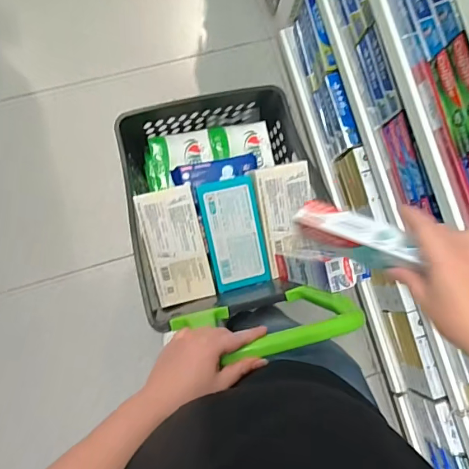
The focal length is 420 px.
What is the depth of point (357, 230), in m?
0.501
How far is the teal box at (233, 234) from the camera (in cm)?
87.5
